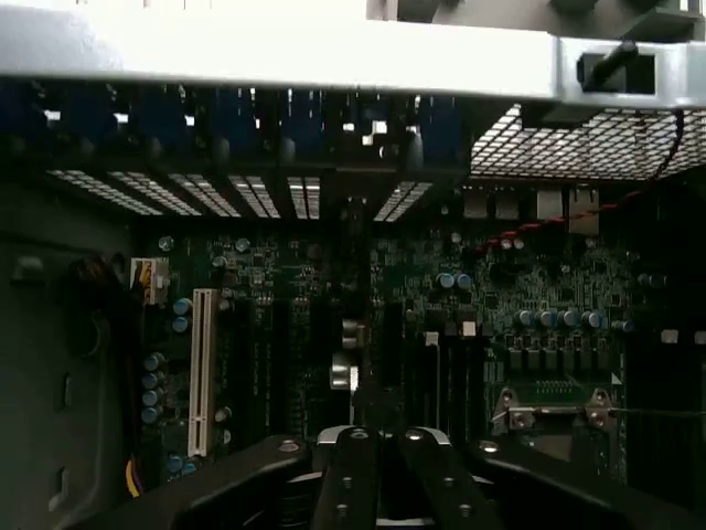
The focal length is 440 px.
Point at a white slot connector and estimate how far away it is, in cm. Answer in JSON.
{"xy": [204, 300], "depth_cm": 22.7}
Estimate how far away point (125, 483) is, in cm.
22.9
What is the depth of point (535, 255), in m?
0.25
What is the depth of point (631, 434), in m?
0.25
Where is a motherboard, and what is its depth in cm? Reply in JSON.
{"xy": [499, 341], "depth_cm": 24.9}
